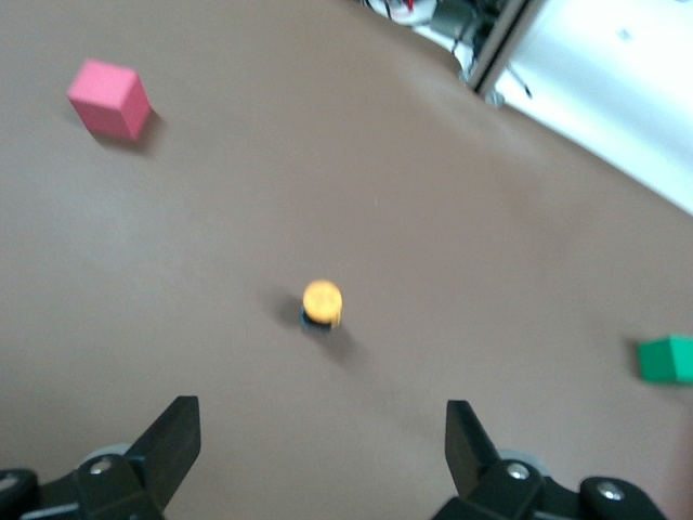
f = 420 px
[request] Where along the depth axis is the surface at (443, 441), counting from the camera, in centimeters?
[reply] Approximately 44.9 centimeters.
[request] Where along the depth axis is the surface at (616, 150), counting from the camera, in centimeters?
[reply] Approximately 65.7 centimeters.
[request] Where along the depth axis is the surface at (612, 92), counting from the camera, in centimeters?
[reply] Approximately 70.9 centimeters.
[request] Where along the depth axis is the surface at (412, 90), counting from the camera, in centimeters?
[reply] Approximately 63.4 centimeters.
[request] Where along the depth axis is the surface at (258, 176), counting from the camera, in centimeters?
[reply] Approximately 54.0 centimeters.
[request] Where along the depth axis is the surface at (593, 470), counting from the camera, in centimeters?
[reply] Approximately 46.0 centimeters.
